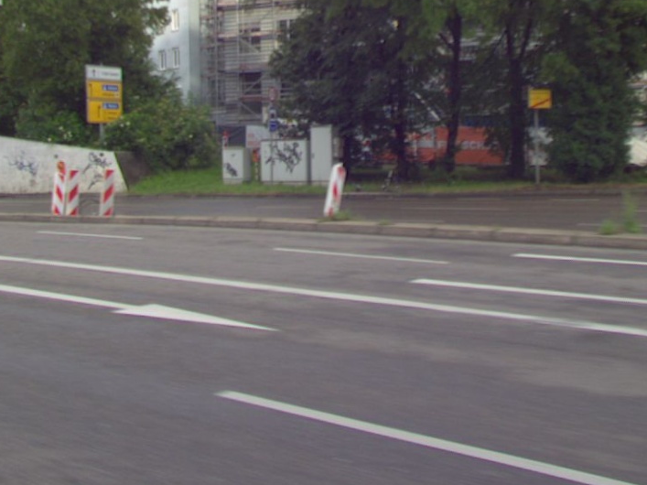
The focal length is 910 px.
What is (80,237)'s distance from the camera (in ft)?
49.5

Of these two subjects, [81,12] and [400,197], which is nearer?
[400,197]

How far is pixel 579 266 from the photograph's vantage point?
10.5 meters

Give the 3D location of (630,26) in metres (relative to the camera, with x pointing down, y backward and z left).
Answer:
(-6.69, -28.81, -9.73)

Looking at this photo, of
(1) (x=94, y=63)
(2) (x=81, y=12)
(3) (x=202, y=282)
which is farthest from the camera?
(1) (x=94, y=63)

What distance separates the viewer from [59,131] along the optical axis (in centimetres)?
3960

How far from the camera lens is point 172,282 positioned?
975 cm

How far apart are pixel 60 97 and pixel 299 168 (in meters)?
14.2

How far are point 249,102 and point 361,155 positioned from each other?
24585mm

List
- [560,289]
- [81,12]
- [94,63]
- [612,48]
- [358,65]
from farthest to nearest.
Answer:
[94,63]
[81,12]
[358,65]
[612,48]
[560,289]

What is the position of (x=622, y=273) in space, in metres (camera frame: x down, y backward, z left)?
(0.30, -9.85, -3.16)

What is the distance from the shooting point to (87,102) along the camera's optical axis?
127 feet

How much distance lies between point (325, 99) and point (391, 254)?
2418 cm

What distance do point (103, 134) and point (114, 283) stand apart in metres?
30.0

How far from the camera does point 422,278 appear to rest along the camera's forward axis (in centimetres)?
959

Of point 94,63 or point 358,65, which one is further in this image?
point 94,63

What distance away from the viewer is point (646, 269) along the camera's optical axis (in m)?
10.1

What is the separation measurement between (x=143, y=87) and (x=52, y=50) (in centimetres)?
808

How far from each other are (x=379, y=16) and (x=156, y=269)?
21074 millimetres

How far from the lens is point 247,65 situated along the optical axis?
57056 mm

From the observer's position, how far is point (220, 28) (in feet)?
200

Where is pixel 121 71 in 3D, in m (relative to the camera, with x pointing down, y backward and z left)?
(-7.43, -40.25, 9.12)

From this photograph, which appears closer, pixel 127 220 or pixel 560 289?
pixel 560 289
